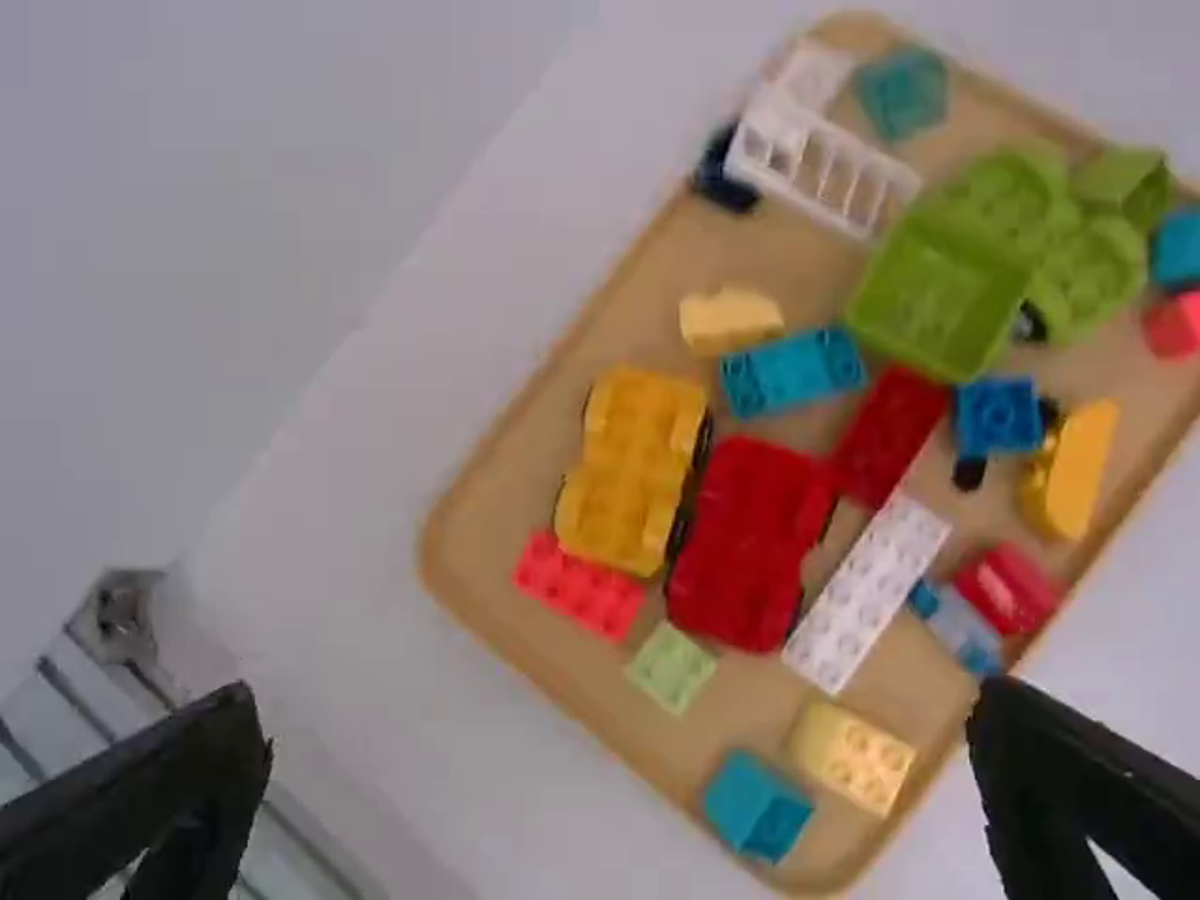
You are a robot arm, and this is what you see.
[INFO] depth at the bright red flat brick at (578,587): 367 millimeters.
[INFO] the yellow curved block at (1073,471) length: 60 millimeters.
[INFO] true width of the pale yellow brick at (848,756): 34 millimeters.
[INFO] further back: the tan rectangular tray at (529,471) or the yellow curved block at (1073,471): The tan rectangular tray.
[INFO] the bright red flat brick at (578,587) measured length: 66 millimeters.
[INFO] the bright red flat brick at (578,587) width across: 29 millimeters.
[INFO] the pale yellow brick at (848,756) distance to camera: 328 millimeters.
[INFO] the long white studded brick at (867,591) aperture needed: 34 millimeters.
